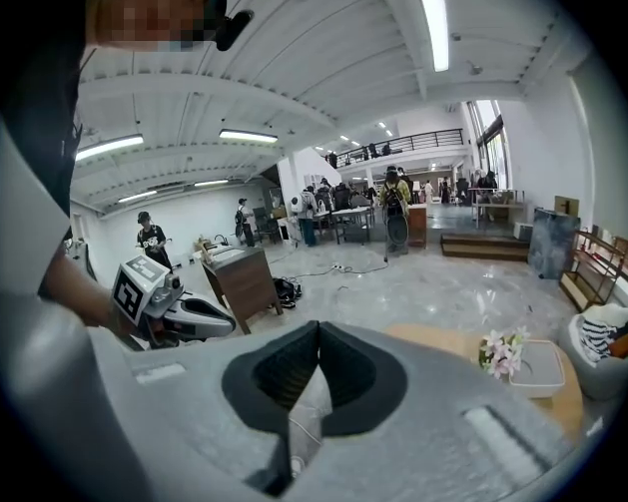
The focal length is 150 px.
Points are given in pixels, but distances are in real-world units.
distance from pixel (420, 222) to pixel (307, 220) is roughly 2.52 m
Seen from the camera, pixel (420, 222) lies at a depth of 2.30 m.
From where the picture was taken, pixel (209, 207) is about 4.78 m away.
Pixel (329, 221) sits 3.91 m from the camera.
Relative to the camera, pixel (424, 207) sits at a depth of 2.18 m.
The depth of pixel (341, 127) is 2.73 m.
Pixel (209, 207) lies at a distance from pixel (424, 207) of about 6.37 m.
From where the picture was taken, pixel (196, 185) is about 4.18 m away.
